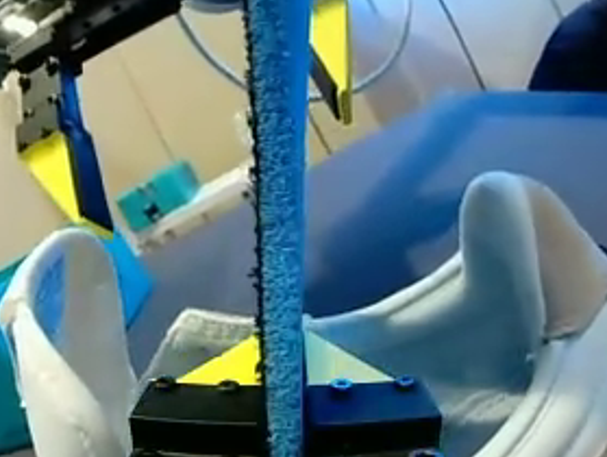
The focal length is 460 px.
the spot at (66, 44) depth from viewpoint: 163 mm
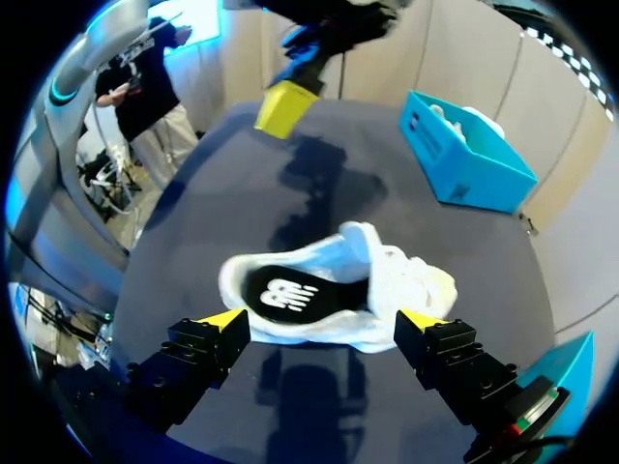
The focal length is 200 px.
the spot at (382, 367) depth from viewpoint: 218 mm
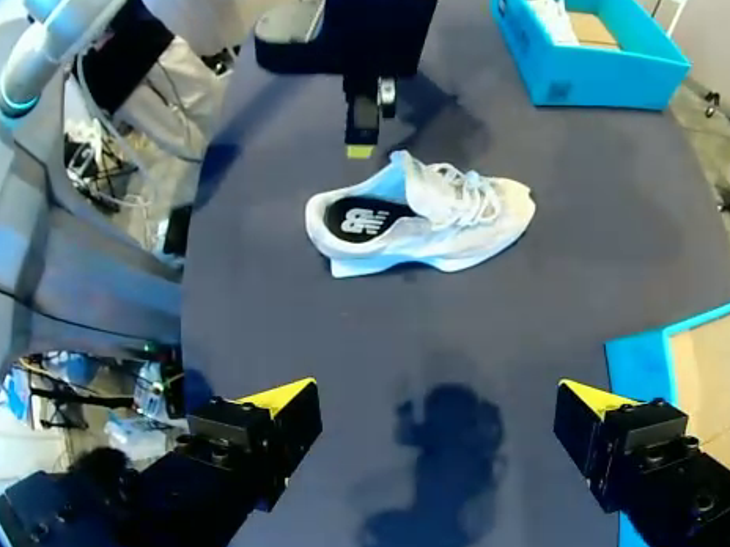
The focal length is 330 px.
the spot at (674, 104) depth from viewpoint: 1131 mm
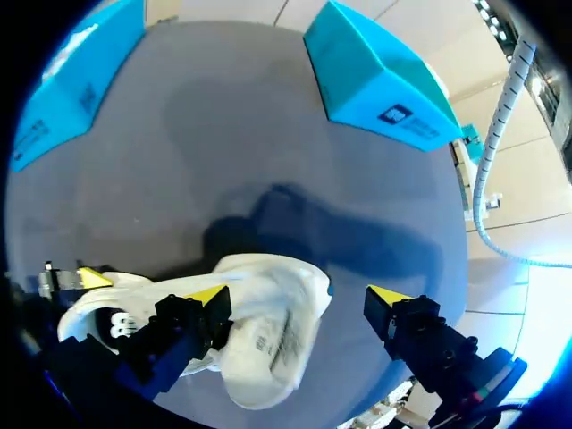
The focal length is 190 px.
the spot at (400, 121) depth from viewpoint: 284 mm
